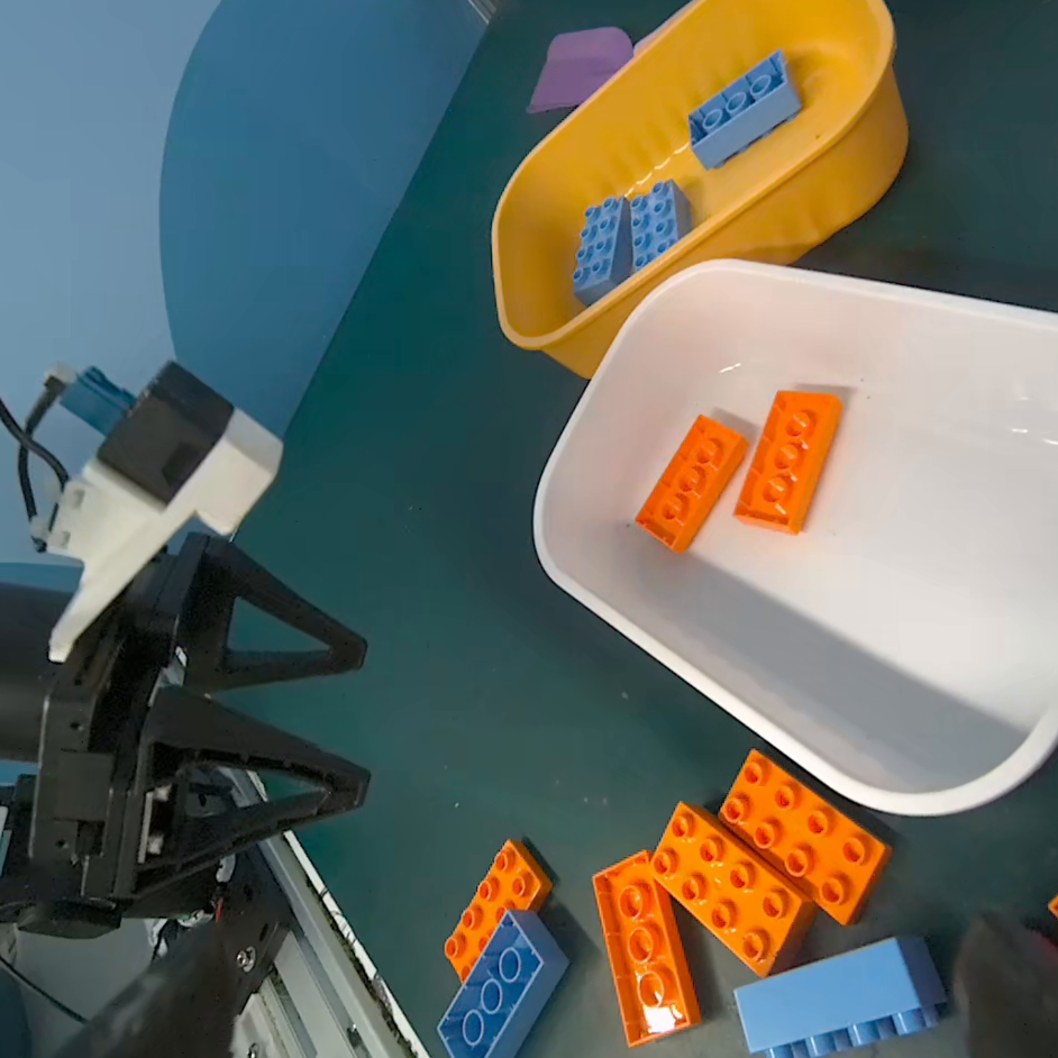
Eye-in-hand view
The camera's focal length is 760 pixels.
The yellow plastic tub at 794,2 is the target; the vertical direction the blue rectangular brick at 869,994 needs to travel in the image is up.
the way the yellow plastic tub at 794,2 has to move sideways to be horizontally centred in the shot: left.
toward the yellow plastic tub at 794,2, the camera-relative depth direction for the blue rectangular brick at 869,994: farther
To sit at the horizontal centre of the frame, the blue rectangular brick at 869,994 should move left.
